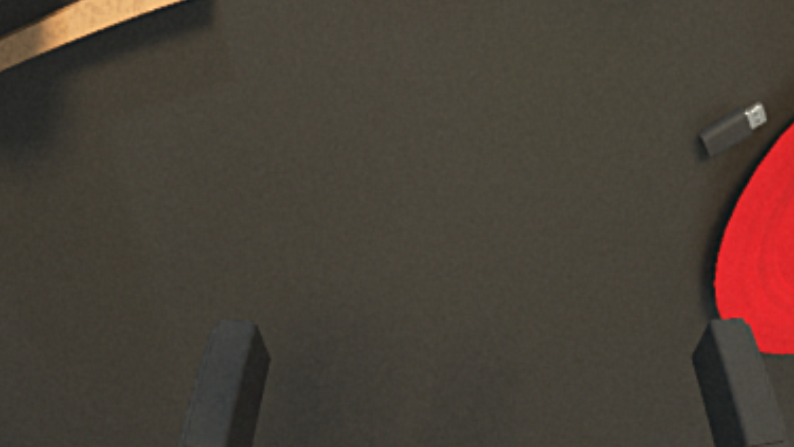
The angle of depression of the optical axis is 54 deg.
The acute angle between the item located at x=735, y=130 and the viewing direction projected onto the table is 57 deg.
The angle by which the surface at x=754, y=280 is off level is 13 deg.
